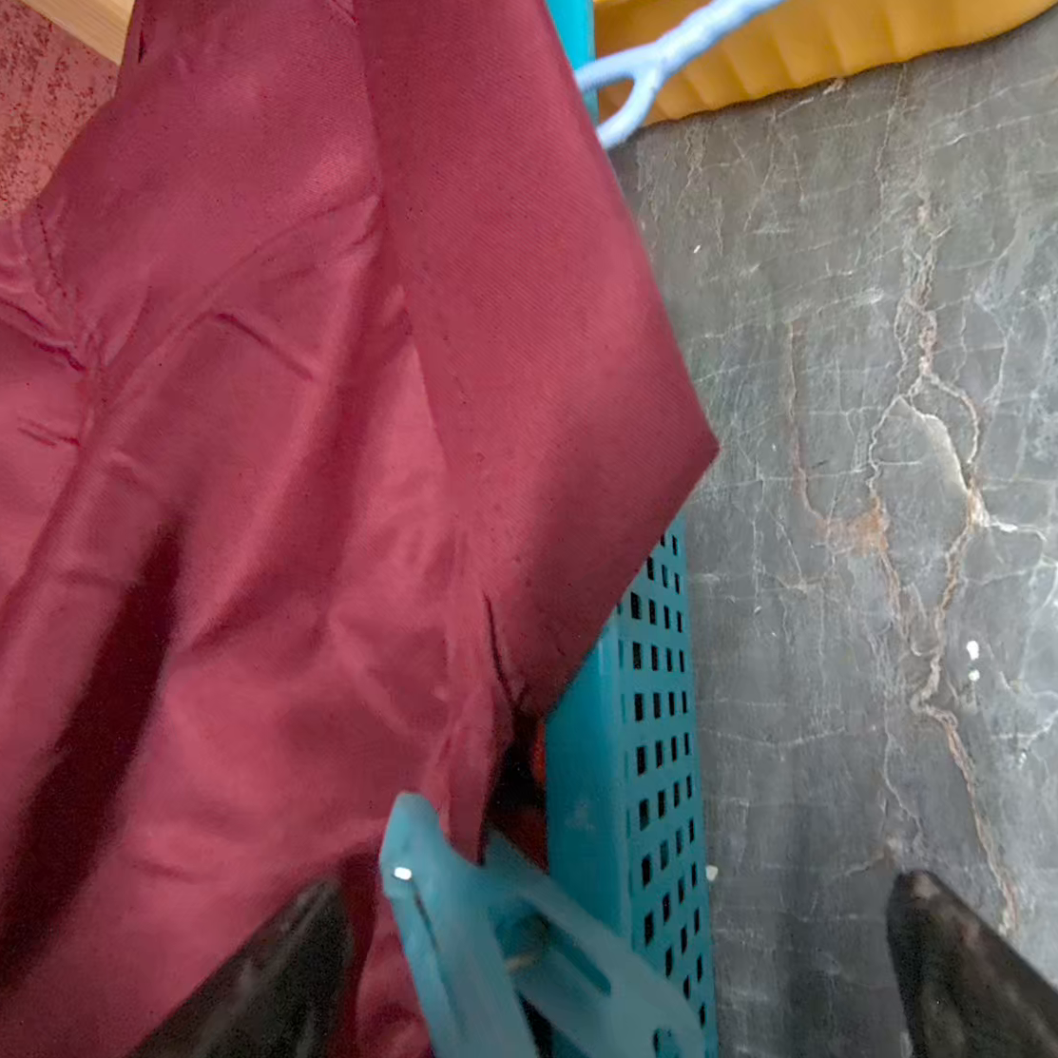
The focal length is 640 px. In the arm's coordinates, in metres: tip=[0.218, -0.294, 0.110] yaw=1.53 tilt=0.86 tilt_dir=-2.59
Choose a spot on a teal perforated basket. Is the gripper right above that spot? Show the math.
Teal perforated basket: pixel (602, 767)
Spot straight below the gripper: (619, 907)
Error right in the picture ≈ -0.002 m
Error up in the picture ≈ 0.019 m
Picture right, in the arm's axes = (cos(yaw), sin(yaw)) = (cos(1.53), sin(1.53)) = (0.041, 0.999)
Picture up, in the arm's axes = (-sin(yaw), cos(yaw)) = (-0.999, 0.041)
Move = error right × picture right + error up × picture up = -0.002 × (0.041, 0.999) + 0.019 × (-0.999, 0.041) = (-0.019, -0.001) m
Goal = tip + move = (0.218, -0.294) + (-0.019, -0.001) = (0.199, -0.295) m
Distance to move = √((-0.019)² + (-0.001)²) = 0.019 m
Lined up (within 0.02 m)? 0.019 < 0.02, so yes
